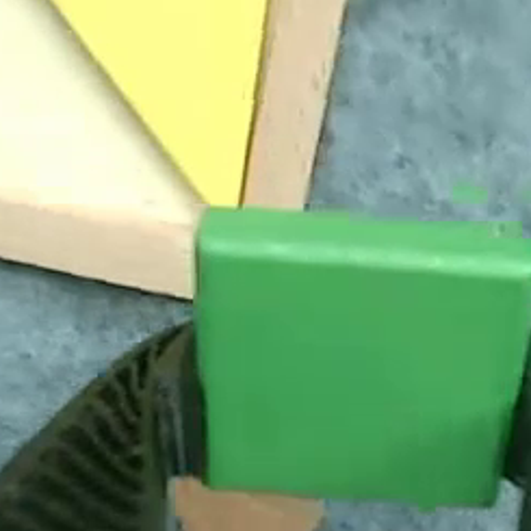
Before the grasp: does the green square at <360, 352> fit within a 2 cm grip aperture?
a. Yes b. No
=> b. No
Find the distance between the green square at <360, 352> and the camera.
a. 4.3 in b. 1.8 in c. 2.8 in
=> a. 4.3 in
